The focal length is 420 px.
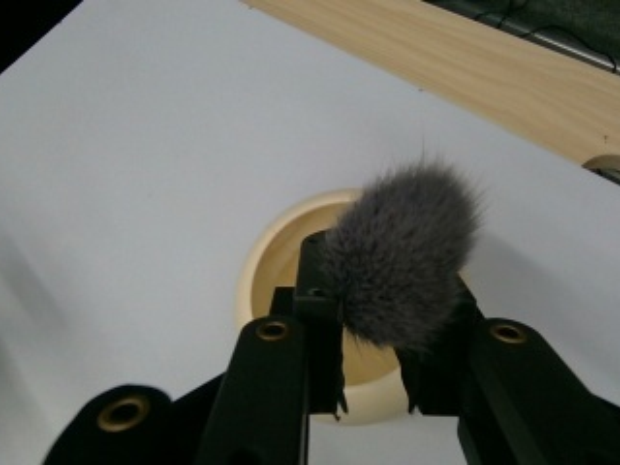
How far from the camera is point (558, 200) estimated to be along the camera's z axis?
0.261 m

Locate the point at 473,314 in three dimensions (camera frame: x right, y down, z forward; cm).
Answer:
(3.1, 1.6, 7.8)

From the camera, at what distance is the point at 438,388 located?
7.9cm

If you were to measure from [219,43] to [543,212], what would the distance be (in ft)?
1.048

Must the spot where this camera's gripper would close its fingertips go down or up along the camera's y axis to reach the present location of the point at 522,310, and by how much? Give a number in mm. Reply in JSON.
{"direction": "down", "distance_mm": 39}

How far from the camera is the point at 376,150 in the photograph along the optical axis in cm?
31.0

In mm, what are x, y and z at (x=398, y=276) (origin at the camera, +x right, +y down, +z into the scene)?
(17, 8, 80)

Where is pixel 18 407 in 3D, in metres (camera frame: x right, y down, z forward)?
(-0.208, 0.125, 0.306)

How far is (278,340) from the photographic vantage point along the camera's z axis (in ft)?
0.233

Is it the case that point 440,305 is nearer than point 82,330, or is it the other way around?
point 440,305

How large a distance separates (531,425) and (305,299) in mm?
42

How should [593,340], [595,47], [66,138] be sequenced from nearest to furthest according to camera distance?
1. [593,340]
2. [66,138]
3. [595,47]

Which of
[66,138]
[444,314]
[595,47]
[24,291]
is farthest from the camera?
[595,47]

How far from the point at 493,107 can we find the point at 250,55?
0.707 feet

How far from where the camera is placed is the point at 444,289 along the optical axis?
7.9 cm

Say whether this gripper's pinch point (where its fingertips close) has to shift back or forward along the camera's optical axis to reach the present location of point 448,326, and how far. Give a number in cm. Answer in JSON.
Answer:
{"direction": "back", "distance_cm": 3.4}

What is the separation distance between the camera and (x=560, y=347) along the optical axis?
229 mm

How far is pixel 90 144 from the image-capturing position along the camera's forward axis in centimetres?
39.4

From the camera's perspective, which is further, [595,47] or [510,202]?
[595,47]

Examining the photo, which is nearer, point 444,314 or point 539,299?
point 444,314

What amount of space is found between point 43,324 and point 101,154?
15.4 cm

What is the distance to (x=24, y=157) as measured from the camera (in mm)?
410

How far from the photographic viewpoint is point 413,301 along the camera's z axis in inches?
3.10

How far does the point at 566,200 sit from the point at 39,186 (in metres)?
0.428

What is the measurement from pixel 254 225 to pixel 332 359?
0.777 feet

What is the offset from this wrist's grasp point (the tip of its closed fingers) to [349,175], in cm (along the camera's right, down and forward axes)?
(1.7, -4.8, 19.4)

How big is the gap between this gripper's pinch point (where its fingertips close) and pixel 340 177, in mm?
201
